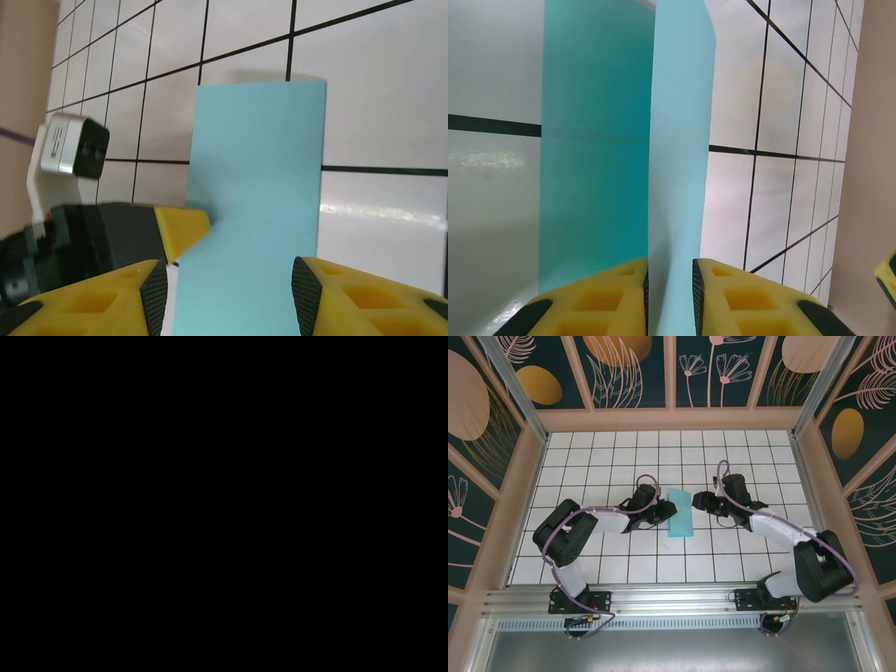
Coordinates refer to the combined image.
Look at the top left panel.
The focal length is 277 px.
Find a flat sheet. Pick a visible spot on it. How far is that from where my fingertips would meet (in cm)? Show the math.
Where the fingertips would meet: pixel (229, 273), depth: about 9.3 cm
Flat sheet: pixel (255, 196), depth: about 19.3 cm
Ahead = object depth - fingertip depth = 19.3 - 9.3 = 10.0 cm
Right of the fingertips: about 2.0 cm
Down from the fingertips: about -1.7 cm
Total distance = sqrt(ahead^2 + right^2 + down^2) = sqrt(10.0^2 + 2.0^2 + (-1.7)^2) = 10.3 cm
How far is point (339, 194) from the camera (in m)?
0.173
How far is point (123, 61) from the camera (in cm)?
38.7
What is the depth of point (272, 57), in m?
0.217
